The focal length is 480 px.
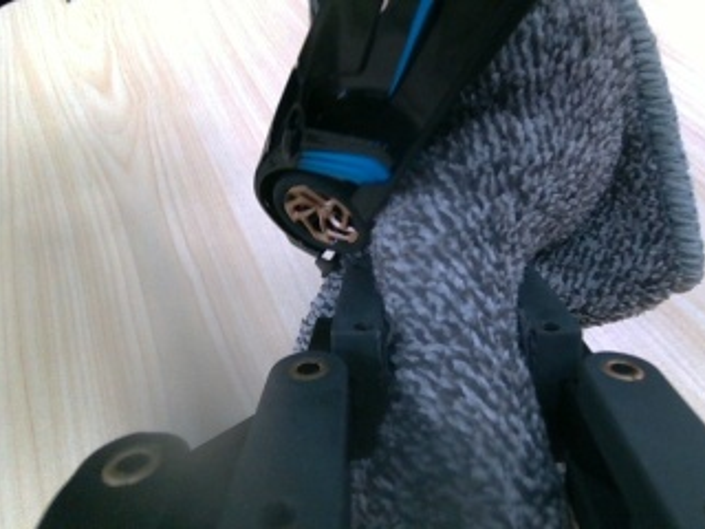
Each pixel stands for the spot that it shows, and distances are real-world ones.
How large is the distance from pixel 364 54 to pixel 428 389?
0.054m

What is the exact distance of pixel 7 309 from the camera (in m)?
0.212

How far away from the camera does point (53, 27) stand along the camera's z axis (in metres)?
0.349

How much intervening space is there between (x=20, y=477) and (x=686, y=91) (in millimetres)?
297

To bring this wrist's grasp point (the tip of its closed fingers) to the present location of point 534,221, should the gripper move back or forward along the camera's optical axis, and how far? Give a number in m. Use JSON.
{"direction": "back", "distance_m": 0.029}

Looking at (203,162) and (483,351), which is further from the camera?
(203,162)

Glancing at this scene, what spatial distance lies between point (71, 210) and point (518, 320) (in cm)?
23.1

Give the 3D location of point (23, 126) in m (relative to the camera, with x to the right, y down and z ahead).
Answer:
(-0.186, -0.078, 0.287)

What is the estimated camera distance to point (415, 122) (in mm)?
82

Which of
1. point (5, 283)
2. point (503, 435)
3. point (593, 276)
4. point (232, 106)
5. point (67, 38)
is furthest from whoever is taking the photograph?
point (67, 38)

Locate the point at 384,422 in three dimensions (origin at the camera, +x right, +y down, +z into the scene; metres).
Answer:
(0.005, 0.024, 0.072)

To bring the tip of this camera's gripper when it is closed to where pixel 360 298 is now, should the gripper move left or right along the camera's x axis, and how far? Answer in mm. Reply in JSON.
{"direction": "left", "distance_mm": 17}

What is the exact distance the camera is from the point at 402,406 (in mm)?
71

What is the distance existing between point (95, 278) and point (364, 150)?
0.167 metres

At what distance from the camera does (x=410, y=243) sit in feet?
0.254

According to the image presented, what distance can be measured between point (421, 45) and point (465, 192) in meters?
0.024

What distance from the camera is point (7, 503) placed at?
0.541 ft

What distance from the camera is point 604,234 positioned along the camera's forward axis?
3.48 inches

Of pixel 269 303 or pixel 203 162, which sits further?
pixel 203 162

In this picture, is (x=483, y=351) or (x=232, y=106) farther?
(x=232, y=106)

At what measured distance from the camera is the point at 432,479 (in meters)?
0.067

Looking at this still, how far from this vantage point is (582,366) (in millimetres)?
68

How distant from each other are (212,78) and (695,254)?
261mm

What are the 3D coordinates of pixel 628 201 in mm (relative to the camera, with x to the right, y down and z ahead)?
(52, -12, 85)

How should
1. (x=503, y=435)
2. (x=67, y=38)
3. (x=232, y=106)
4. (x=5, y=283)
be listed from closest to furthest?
(x=503, y=435) → (x=5, y=283) → (x=232, y=106) → (x=67, y=38)

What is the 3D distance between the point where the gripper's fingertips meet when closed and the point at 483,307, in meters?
0.039

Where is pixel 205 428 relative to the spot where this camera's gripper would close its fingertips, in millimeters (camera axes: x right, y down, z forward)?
(-67, 48, 52)
